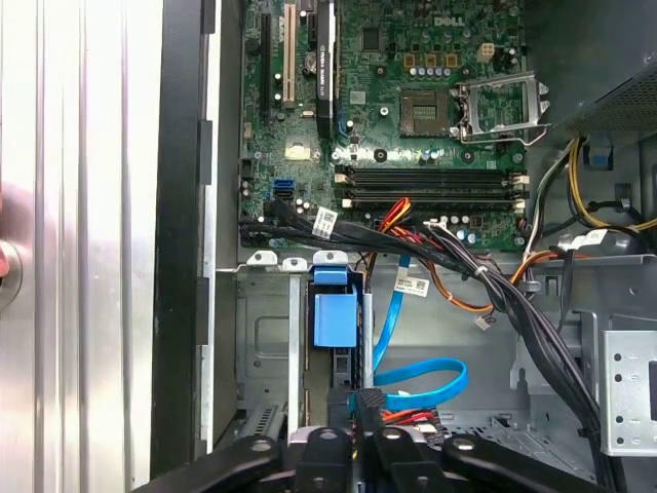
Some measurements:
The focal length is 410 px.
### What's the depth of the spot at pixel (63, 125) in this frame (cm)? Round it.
Maybe 37 centimeters.

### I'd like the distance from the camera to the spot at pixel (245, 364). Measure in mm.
About 354 millimeters from the camera.

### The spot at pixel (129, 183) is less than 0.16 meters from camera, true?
nope

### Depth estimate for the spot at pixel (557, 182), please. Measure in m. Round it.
Approximately 0.35 meters.

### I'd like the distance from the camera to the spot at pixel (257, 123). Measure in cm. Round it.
It's 35 centimeters away.

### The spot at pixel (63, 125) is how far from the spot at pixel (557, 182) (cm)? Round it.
It comes to 45 centimeters.

